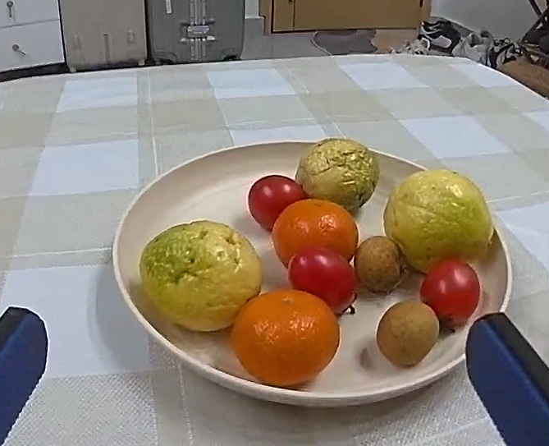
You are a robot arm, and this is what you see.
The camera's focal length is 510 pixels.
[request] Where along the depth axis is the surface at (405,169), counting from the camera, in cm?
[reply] 36.7
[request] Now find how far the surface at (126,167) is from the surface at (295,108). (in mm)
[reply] 196
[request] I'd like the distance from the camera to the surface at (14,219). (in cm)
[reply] 33.9
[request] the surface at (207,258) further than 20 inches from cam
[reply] no
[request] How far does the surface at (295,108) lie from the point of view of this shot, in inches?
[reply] 20.3
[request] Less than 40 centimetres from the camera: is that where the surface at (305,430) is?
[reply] yes
